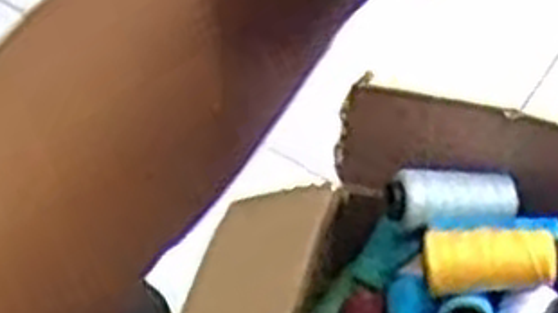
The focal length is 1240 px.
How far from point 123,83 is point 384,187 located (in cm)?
76.3

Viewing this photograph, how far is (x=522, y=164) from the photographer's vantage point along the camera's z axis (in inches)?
43.05

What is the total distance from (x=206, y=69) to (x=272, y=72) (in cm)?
2.0

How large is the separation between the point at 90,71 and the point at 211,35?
33 millimetres

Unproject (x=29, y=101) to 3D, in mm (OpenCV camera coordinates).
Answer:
(-63, -14, 317)

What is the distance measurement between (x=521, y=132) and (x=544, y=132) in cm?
2.0

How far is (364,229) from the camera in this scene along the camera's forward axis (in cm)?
114.3

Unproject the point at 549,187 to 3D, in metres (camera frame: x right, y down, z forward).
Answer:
(0.240, 0.028, 1.098)

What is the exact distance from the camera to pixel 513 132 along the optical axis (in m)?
1.076

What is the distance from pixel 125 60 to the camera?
327mm

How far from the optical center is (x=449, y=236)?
1019mm

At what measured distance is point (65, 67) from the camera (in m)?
0.325

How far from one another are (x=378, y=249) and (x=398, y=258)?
0.019 metres

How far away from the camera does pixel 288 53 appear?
0.341m

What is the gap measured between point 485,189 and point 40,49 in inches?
30.72

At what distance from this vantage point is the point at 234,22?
1.089ft

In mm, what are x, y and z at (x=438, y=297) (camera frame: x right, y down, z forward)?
(129, 114, 1000)

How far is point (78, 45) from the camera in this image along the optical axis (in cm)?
32.9
